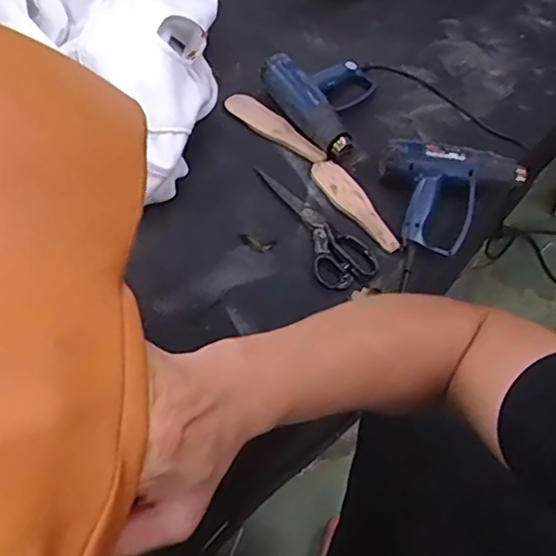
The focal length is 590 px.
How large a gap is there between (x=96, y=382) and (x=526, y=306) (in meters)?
1.15

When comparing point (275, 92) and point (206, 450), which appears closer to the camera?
point (206, 450)

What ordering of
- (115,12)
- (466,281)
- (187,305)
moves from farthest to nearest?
(466,281)
(115,12)
(187,305)

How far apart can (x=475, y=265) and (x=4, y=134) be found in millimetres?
1105

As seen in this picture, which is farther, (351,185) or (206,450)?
(351,185)

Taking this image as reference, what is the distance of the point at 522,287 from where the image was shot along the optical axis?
48.22 inches

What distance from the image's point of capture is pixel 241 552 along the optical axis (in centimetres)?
93.9

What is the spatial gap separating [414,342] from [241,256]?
524mm

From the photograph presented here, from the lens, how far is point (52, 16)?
1082 mm

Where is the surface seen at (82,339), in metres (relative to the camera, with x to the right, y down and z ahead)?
(-0.086, 0.027, 0.259)

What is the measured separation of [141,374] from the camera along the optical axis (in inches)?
10.54

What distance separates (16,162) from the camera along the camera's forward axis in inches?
12.88

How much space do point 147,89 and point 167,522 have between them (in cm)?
79.2

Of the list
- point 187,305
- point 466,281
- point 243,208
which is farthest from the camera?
point 466,281

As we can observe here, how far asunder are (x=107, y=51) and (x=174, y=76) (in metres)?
0.15

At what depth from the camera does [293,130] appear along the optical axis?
3.358 feet

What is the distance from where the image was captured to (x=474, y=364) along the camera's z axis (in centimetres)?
38.6

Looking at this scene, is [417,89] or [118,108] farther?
[417,89]

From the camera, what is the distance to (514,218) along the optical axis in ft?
4.42

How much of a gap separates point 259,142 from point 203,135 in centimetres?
10.1

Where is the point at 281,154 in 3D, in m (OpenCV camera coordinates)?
(0.007, -0.214, 1.011)

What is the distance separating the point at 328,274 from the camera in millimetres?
851

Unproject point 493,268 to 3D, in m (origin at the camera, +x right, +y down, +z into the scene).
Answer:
(0.458, -0.021, 1.242)
